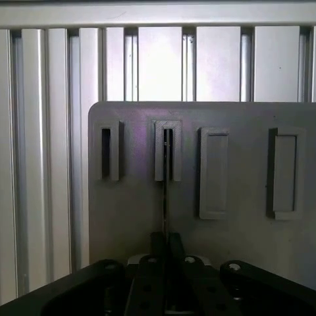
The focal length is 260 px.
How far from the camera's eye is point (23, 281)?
18.1 cm

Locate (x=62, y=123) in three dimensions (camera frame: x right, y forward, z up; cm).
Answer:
(-6.7, 17.7, 2.4)

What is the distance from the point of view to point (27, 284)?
18.1cm

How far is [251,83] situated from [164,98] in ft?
0.199

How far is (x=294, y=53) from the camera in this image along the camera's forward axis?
0.180 meters

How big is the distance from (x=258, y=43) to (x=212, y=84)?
0.041m

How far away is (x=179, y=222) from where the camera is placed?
17.5 cm

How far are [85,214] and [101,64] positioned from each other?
0.347 ft

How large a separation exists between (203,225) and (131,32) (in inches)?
5.57

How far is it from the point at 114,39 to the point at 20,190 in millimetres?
125

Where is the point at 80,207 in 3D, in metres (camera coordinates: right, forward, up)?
(-0.055, 0.182, -0.035)

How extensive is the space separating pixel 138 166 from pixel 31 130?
0.080 meters

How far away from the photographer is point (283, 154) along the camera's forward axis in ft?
0.549

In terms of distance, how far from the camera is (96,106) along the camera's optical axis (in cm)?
17.3

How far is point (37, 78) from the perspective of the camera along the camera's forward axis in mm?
175

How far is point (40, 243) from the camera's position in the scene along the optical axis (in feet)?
0.588

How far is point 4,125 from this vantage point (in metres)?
0.177

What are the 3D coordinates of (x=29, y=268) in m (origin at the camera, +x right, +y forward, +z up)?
(-0.092, 0.180, -0.079)
